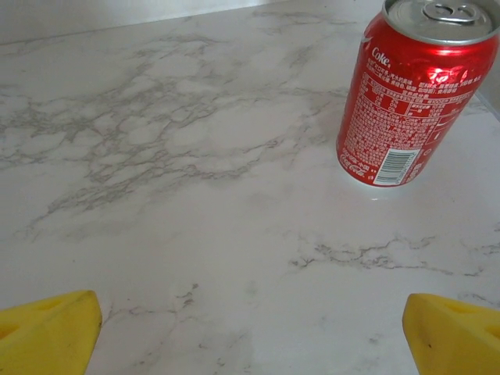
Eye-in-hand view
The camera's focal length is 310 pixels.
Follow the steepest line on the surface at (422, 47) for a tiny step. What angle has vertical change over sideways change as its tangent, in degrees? approximately 59°
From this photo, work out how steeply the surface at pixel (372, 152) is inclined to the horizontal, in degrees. approximately 89°
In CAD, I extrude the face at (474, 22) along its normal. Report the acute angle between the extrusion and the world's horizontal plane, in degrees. approximately 81°
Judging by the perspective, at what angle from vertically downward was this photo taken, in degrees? approximately 34°
